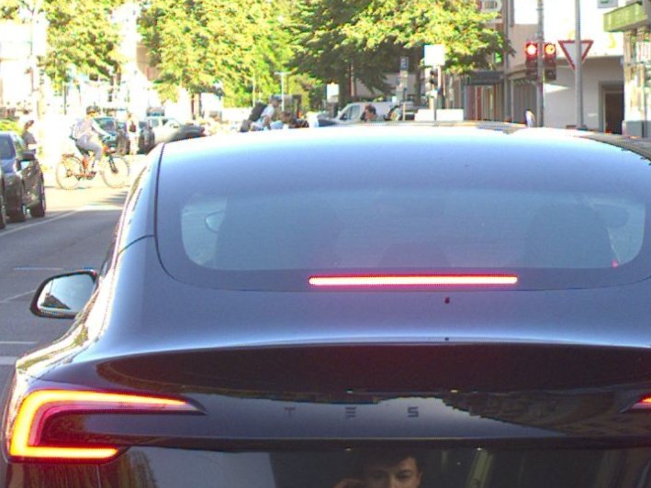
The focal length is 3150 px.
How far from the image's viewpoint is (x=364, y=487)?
5.76 meters

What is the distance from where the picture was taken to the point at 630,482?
5920 mm

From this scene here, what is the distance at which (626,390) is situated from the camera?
5797 mm

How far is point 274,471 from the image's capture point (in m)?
5.77
